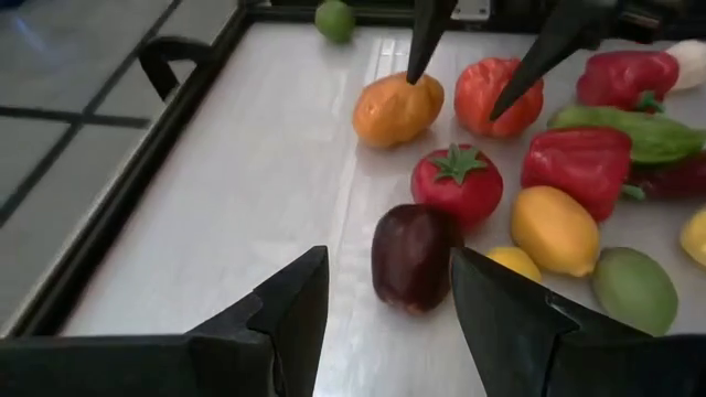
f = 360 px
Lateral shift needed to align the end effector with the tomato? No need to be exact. Right 61 mm.
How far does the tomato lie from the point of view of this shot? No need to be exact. 257 mm.
